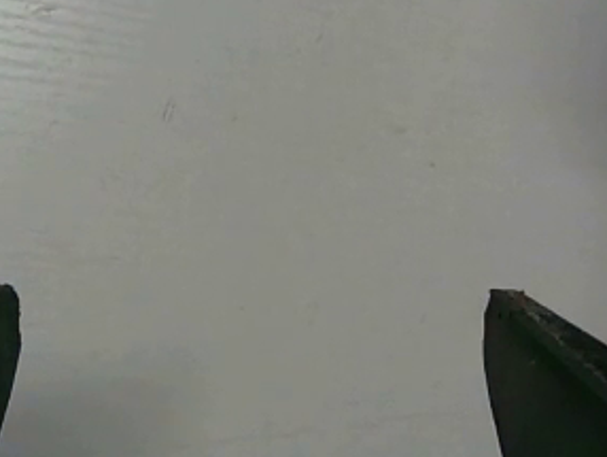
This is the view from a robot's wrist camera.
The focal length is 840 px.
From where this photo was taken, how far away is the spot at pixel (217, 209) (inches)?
11.0 inches
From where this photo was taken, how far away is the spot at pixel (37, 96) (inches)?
9.3 inches
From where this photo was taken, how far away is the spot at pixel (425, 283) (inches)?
13.6 inches
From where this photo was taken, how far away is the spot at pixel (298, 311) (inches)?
11.9 inches
